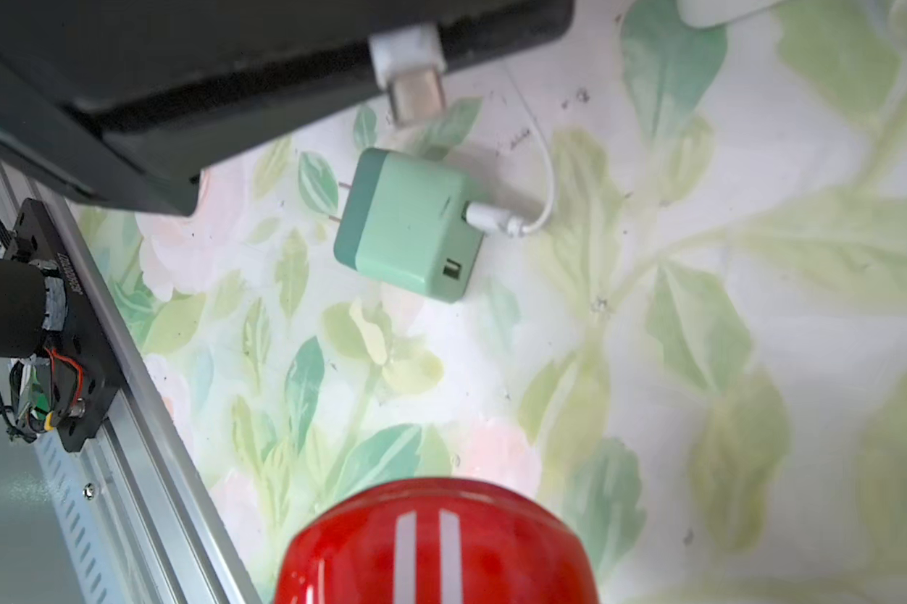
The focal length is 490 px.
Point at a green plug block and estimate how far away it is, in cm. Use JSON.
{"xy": [407, 240], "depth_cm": 16.7}
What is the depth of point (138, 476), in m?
0.289
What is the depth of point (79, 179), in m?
0.097
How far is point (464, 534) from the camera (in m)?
0.073
